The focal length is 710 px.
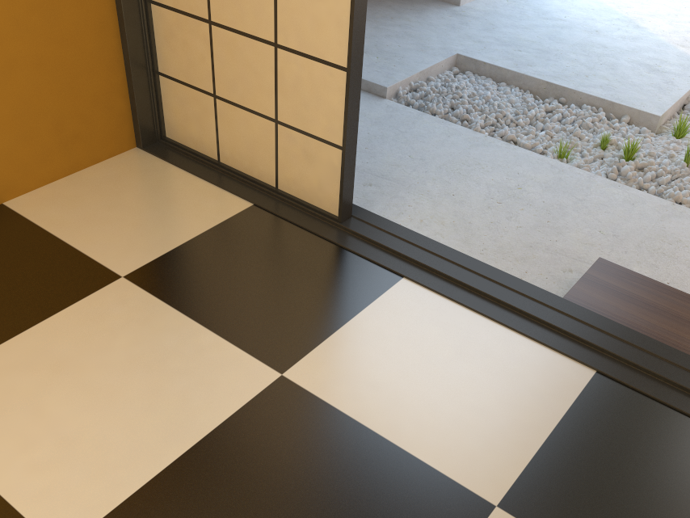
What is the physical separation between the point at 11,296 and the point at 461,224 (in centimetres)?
165

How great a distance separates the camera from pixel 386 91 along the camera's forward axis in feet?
12.4

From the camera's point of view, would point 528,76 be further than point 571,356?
Yes

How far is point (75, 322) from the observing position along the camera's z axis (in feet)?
6.72

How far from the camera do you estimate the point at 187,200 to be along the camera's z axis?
2.62 metres

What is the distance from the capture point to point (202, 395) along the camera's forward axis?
184cm

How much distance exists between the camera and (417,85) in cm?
394

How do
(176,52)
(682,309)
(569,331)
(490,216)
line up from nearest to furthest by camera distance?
(569,331)
(682,309)
(176,52)
(490,216)

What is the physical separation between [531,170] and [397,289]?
50.8 inches

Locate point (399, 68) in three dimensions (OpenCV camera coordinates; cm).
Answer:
(30, -103, 400)

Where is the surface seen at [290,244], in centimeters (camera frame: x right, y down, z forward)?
(-18, -5, 243)

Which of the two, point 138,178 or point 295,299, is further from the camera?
point 138,178

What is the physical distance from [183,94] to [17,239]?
83cm

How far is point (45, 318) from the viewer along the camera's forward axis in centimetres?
205

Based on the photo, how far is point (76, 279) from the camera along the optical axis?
7.26 feet

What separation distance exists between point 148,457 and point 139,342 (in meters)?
0.42

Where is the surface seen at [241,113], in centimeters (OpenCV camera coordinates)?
(-37, -52, 262)

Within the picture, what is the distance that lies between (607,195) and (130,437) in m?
2.27

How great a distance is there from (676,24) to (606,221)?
8.85 feet

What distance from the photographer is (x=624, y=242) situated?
281 centimetres

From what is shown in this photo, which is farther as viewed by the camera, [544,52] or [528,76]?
[544,52]

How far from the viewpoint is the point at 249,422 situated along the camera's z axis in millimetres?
1775

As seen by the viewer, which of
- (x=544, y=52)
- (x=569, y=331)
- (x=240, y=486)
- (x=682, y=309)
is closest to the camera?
(x=240, y=486)
